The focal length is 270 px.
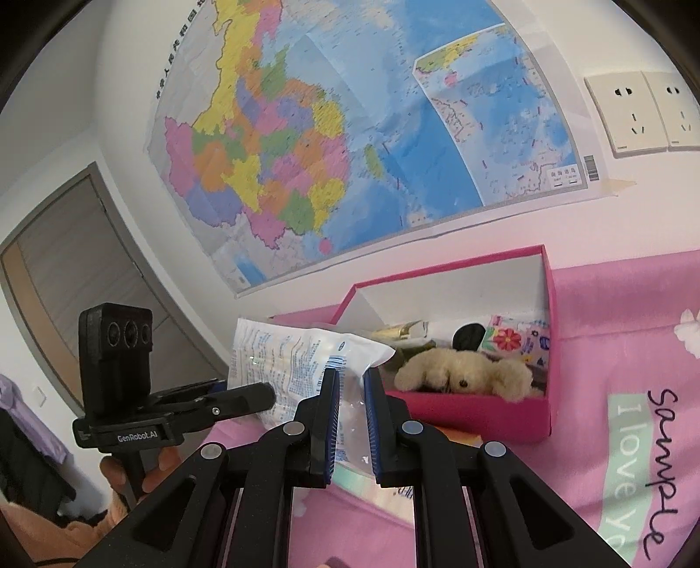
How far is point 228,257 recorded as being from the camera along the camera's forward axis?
2.252 ft

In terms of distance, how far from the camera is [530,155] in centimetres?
20.2

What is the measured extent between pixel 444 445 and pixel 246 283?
74.4 cm

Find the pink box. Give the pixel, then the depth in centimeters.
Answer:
(481, 415), 17.4 centimeters

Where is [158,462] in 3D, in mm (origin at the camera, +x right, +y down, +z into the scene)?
(-150, 121, 142)

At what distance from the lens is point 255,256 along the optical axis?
60.7 centimetres

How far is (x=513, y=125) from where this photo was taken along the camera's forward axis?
190 millimetres

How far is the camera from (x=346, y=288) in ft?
1.67

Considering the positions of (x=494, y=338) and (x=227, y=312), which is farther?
(x=227, y=312)

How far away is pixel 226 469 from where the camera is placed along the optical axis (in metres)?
0.06

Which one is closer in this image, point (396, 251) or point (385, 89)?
point (385, 89)

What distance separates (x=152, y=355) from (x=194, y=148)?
1163 mm

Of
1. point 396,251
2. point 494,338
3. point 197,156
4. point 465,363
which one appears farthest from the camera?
point 197,156

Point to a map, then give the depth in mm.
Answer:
(350, 153), 314 mm

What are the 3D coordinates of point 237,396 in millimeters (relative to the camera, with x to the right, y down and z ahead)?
(-72, 56, 153)

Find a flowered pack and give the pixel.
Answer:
(516,341)

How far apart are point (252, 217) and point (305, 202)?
16.9 cm

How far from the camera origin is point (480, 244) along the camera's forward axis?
0.31 meters

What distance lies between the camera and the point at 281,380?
16.4cm

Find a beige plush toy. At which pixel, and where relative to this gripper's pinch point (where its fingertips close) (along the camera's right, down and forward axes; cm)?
(464, 376), offset (8.1, 1.4, 5.1)

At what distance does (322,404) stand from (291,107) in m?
0.39
